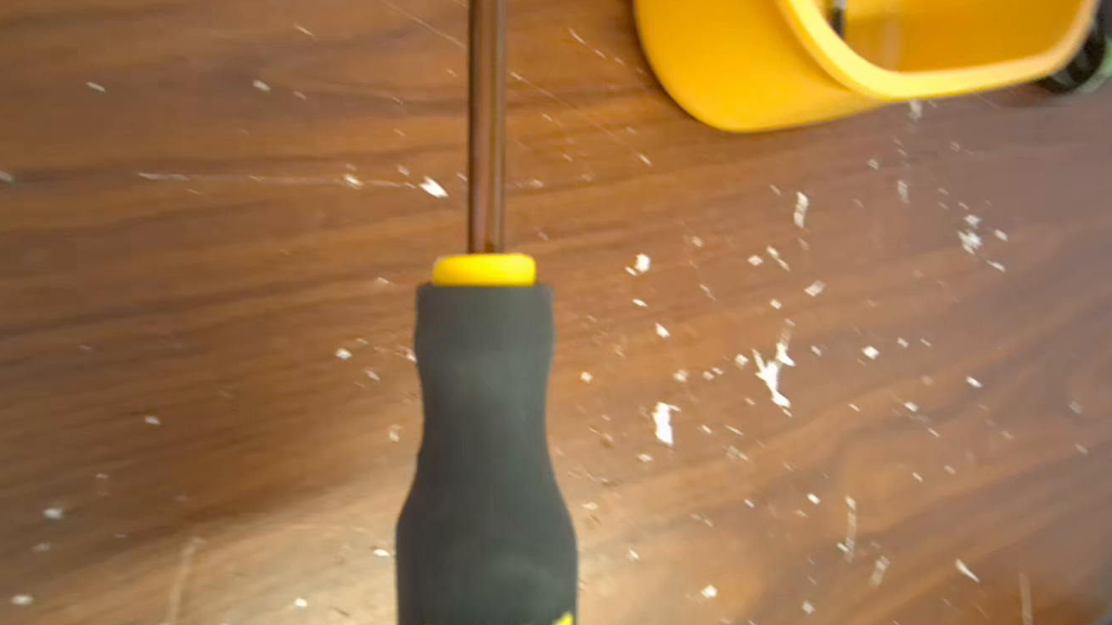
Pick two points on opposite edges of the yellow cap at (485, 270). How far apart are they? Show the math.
Physical span ≈ 1.2 cm
Opposite edges: (432, 270), (535, 270)
Apparent span = 535 - 432 = 103 px
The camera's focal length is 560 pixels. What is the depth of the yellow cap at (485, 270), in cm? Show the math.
Depth = focal length × physical span / apparent span = 560 × 1.2 / 103 = 6.5 cm
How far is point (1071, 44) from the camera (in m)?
0.192
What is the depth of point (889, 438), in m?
0.262
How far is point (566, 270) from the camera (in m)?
0.194
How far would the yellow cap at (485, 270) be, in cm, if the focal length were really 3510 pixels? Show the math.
Depth = focal length × physical span / apparent span = 3510 × 1.2 / 103 = 40.9 cm
